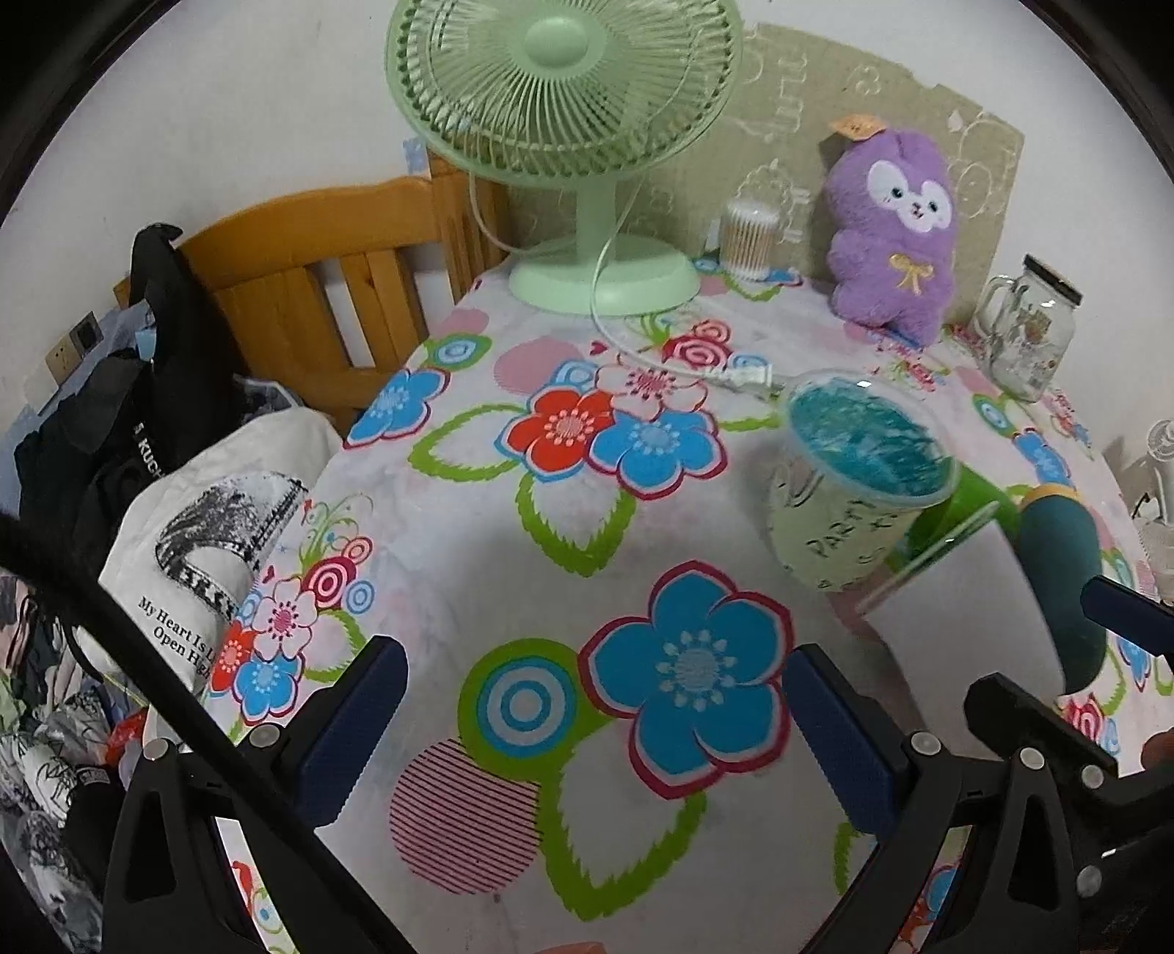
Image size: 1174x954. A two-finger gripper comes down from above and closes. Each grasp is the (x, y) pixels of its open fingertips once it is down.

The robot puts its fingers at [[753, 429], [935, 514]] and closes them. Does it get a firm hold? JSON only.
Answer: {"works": true}

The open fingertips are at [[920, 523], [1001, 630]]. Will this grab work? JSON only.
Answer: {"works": false, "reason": "finger_hits_object"}

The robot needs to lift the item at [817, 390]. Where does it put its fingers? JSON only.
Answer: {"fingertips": [[762, 415], [933, 524]]}

